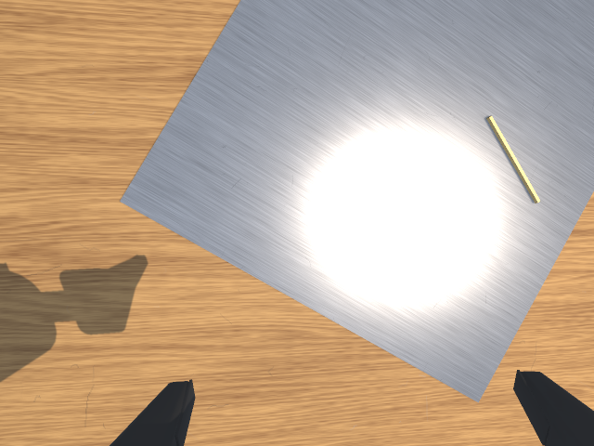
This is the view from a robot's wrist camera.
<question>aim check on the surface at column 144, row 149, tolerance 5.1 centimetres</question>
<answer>no</answer>
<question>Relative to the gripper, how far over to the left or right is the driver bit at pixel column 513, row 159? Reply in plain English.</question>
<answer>For the driver bit at pixel column 513, row 159: 14.2 centimetres to the right.</answer>
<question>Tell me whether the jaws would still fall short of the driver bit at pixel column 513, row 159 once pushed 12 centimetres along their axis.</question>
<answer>yes</answer>
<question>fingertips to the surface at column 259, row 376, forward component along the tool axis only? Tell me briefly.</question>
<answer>Looks like 16.9 centimetres.</answer>
